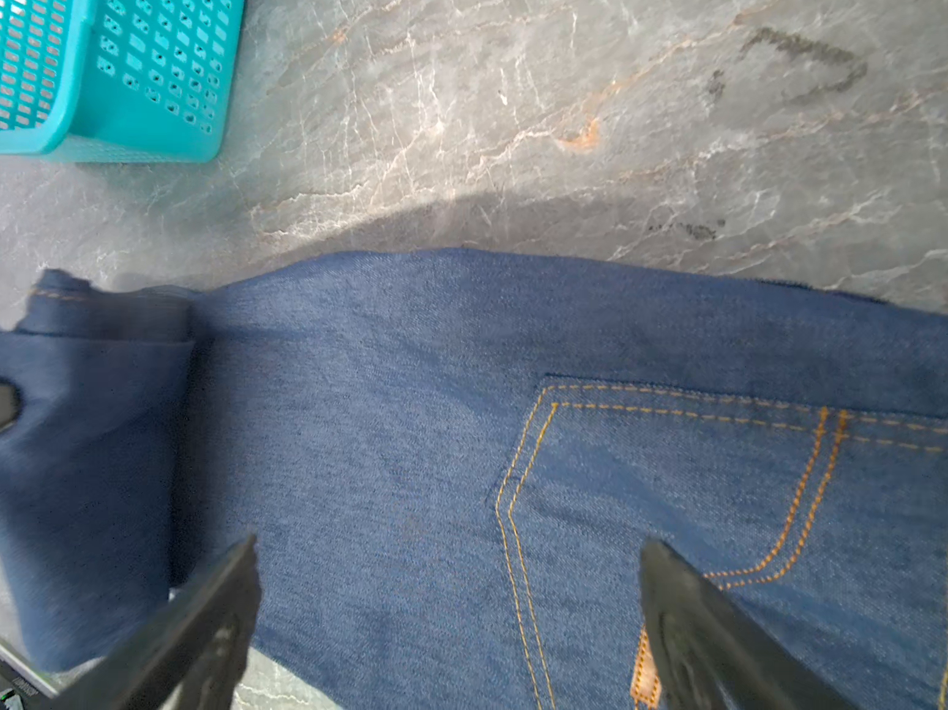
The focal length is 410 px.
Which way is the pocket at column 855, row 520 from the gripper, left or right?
right

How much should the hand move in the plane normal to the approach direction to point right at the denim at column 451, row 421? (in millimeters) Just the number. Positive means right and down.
6, 37

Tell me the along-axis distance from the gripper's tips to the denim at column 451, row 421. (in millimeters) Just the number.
97

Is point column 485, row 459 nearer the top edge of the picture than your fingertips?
yes

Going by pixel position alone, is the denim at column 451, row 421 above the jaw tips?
yes

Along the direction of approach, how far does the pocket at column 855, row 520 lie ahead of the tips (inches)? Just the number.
1.0

